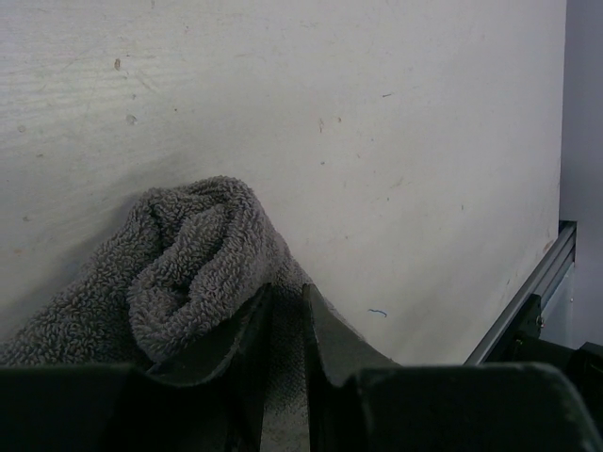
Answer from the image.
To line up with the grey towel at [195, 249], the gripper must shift left.
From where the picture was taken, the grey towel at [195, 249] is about 12 centimetres away.
